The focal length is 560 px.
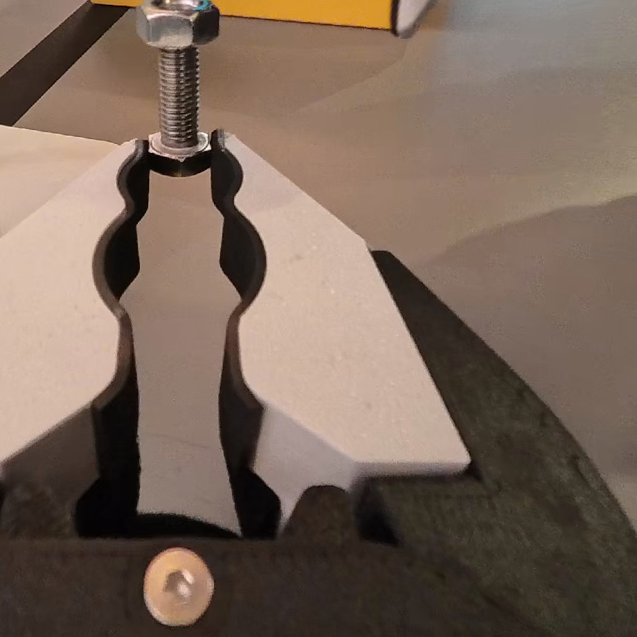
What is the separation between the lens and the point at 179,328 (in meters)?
0.23

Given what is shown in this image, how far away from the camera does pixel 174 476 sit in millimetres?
202

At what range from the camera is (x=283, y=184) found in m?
0.11

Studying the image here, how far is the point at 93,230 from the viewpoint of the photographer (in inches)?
3.60

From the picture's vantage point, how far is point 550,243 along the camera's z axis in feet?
0.90

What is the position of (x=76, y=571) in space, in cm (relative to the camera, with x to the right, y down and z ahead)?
(-2.2, 2.2, 5.2)

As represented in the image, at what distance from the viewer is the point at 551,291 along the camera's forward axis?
0.26 m

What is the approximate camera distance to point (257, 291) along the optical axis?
0.288 feet

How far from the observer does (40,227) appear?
0.09m

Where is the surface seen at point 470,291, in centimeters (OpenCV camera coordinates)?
(5.9, -1.5, 25.7)

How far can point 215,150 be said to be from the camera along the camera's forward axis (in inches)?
4.74
